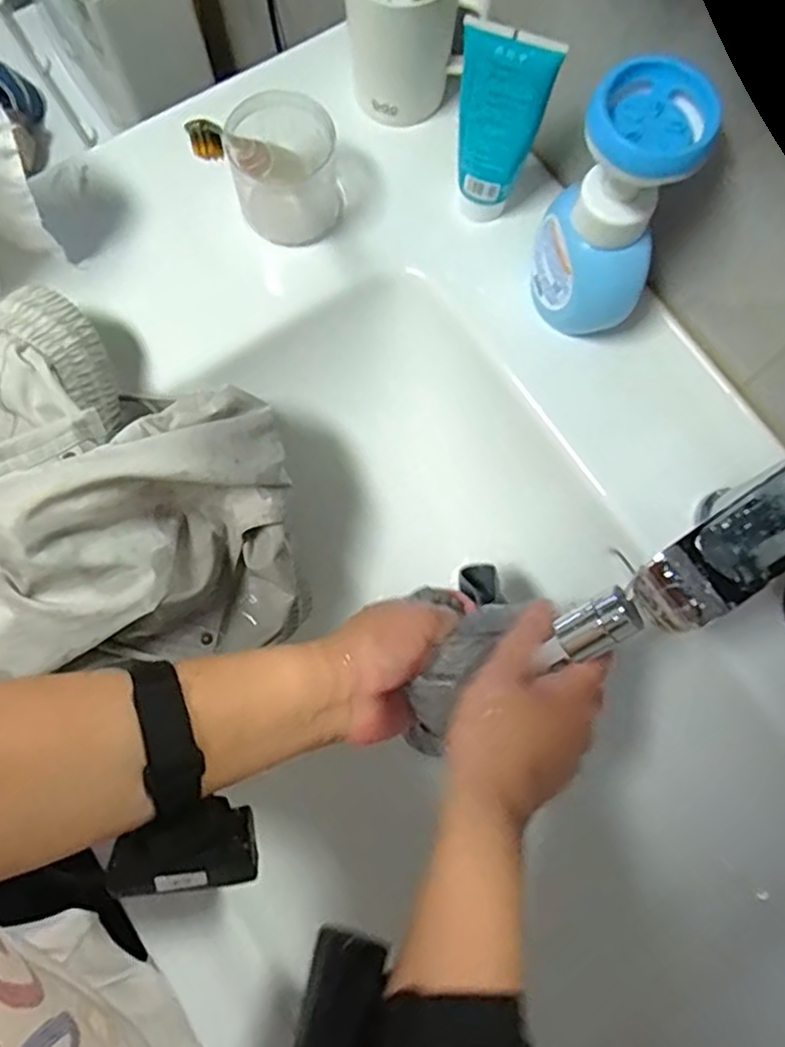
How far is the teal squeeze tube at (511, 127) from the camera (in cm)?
46.9
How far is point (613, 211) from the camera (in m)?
0.387
